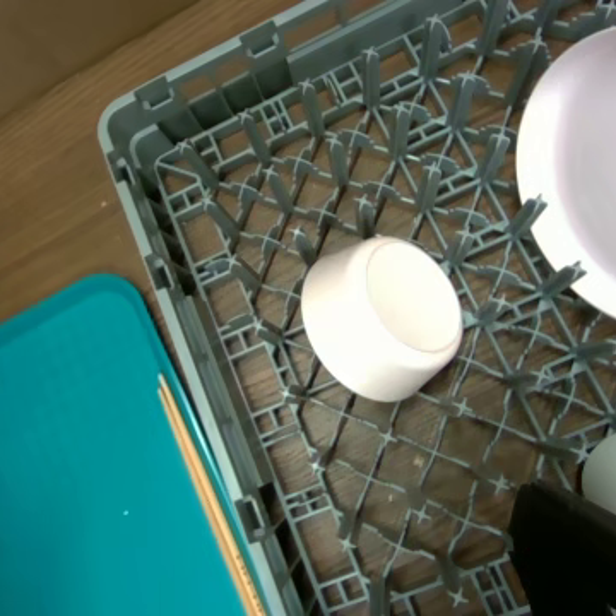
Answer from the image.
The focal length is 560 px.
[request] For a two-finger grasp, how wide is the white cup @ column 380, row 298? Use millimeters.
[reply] 109 millimeters, roughly.
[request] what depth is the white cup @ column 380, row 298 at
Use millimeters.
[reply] It's about 359 millimeters away.
